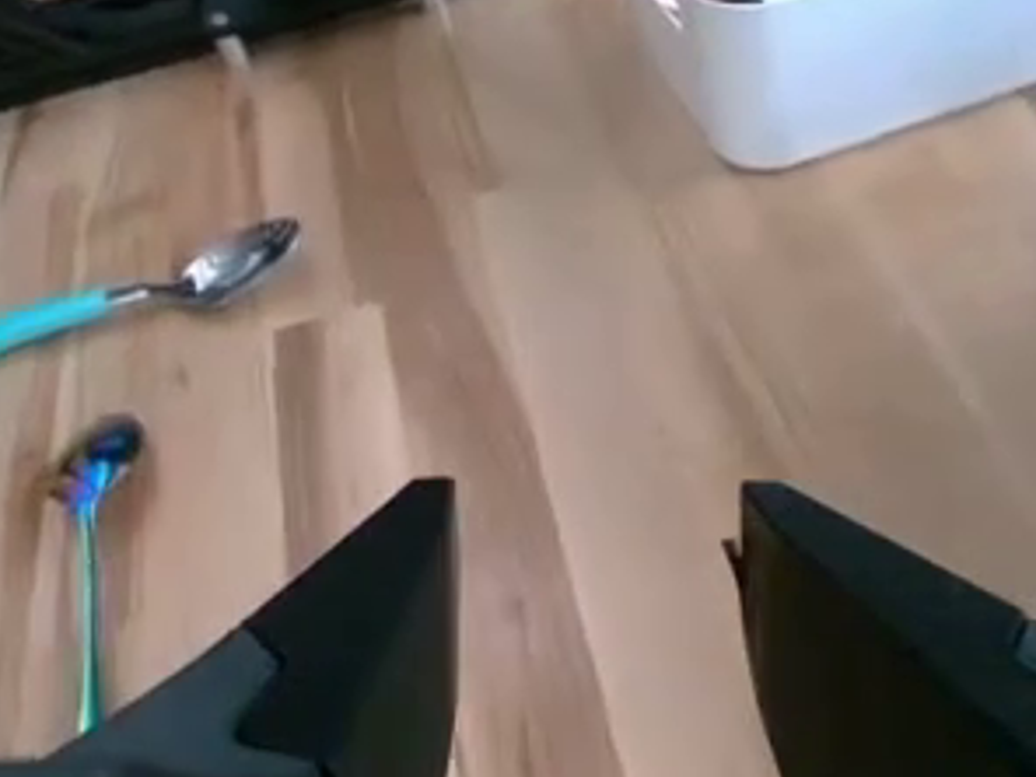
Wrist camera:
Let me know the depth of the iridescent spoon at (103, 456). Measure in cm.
40.3 cm
